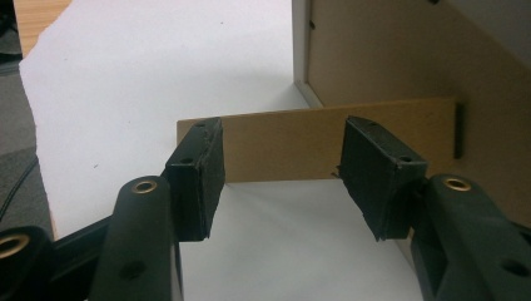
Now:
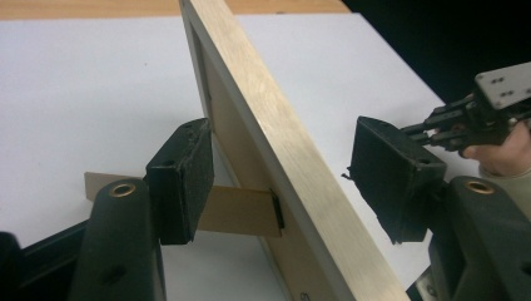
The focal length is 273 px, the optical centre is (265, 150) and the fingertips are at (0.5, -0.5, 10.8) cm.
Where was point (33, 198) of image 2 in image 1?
[126, 155]
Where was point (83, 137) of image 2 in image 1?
[169, 94]
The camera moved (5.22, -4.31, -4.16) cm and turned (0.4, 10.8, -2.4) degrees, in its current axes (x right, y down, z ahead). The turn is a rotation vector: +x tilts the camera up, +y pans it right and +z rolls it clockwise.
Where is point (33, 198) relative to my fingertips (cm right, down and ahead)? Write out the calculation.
Match in image 1: (126, 155)
Lens distortion: small
Corrected for the turn = (126, 155) rotated by (-0.4, -10.8, 2.4) degrees = (53, 150)
Disparity in y = 150 − 198 = -48 px
Pixels from centre = 150 − 150 = 0 px
Depth = (focal length × move down − pixels from centre × move ahead) ÷ disparity = (273 × (-4.31) − 0 × (-4.16)) ÷ (-48) = (-1176.63 − 0) ÷ (-48) = -1176.63 ÷ (-48) = 24.5 cm
Right of the camera ≈ -21.1 cm
Down from the camera ≈ 4.4 cm
From the fingertips = (right, down, depth) − fingertips = (-21.1, 4.4, 24.5) − (0.5, -0.5, 10.8) = (-21.6, 4.9, 13.7) cm
Would the fingertips close on that exact spot? no
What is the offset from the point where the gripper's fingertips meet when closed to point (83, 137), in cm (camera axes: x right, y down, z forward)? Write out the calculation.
Match in image 1: (169, 94)
Lens distortion: small
Corrected for the turn = (169, 94) rotated by (-0.4, -10.8, 2.4) degrees = (109, 86)
Disparity in y = 86 − 137 = -51 px
Pixels from centre = 86 − 150 = -64 px
Depth = (focal length × move down − pixels from centre × move ahead) ÷ disparity = (273 × (-4.31) − (-64) × (-4.16)) ÷ (-51) = (-1176.63 − 266.24) ÷ (-51) = -1442.87 ÷ (-51) = 28.3 cm
Right of the camera ≈ -19.1 cm
Down from the camera ≈ -1.4 cm
From the fingertips = (right, down, depth) − fingertips = (-19.1, -1.4, 28.3) − (0.5, -0.5, 10.8) = (-19.6, -0.9, 17.5) cm
Would the fingertips close on that exact spot? no
